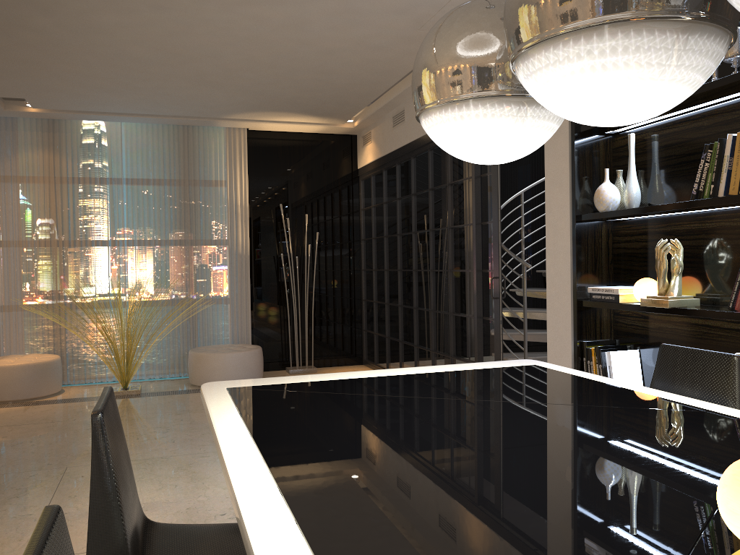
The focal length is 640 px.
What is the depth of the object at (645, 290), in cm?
311.7
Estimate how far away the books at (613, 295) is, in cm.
332.5
